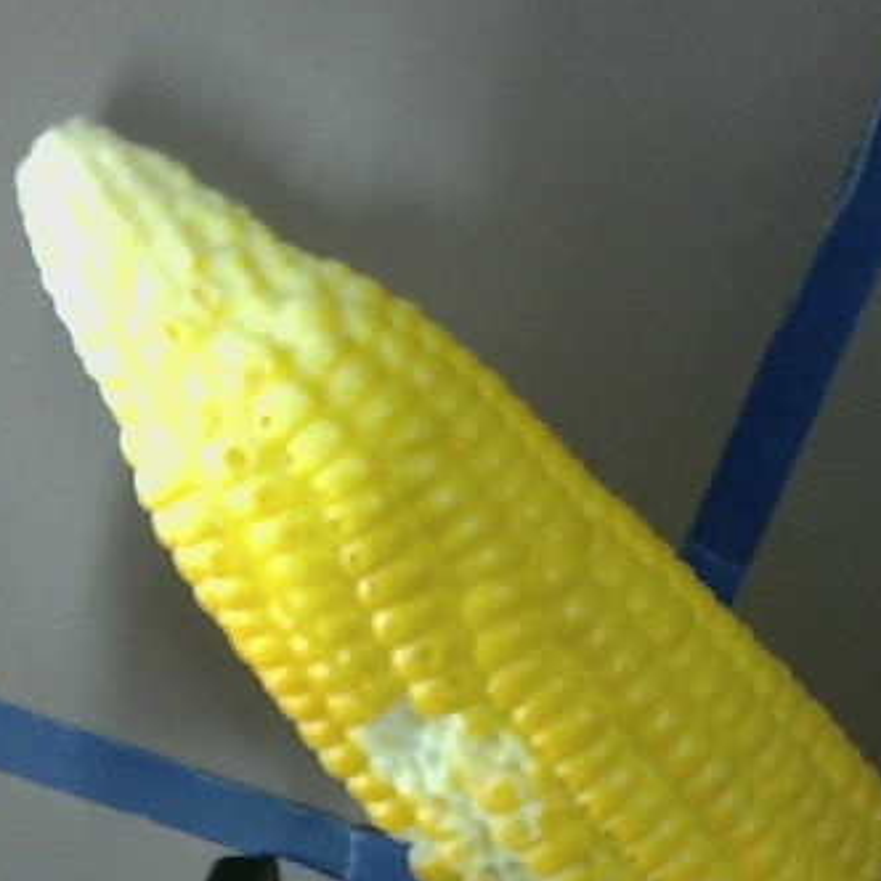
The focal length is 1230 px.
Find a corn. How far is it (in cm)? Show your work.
Location: (670, 850)
Edge pixels: (331, 772), (628, 510)
Size in the image = sqrt((628 - 331)^2 + (772 - 510)^2) = 396 px
Actual size: about 4.4 cm
Distance from the camera = focal length * actual size / size in the image = 1230 * 4.4 / 396 = 13.7 cm
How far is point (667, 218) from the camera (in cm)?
16.6
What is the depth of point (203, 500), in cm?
12.7
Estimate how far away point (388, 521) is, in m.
0.125
